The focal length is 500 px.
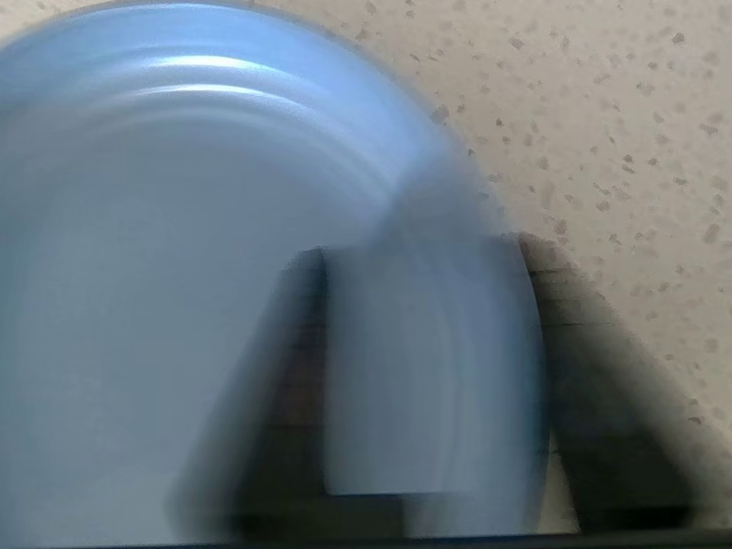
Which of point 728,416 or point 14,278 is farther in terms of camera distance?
point 14,278

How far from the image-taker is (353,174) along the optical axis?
135mm

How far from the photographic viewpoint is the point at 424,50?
141 mm

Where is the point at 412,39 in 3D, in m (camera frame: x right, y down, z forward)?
(0.013, -0.068, 0.142)

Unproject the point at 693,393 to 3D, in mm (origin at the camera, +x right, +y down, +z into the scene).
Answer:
(78, 28, 114)

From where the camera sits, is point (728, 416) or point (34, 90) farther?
point (34, 90)

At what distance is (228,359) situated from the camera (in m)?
0.142

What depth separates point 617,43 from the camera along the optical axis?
0.128 meters

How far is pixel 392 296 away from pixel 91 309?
9.4 centimetres

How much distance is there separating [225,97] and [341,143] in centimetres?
4.0

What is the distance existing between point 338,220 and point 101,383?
0.284ft

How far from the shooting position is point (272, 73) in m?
0.141

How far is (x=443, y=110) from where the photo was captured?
13.7 cm

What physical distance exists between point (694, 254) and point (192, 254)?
5.32 inches

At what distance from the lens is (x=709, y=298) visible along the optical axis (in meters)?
0.115

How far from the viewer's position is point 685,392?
4.51 inches

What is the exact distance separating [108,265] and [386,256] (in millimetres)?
88

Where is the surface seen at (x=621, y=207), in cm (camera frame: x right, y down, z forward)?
(6.4, -1.7, 12.3)

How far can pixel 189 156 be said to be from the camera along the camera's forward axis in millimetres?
150

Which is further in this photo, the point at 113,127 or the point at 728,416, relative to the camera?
the point at 113,127

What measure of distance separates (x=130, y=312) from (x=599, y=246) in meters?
0.134
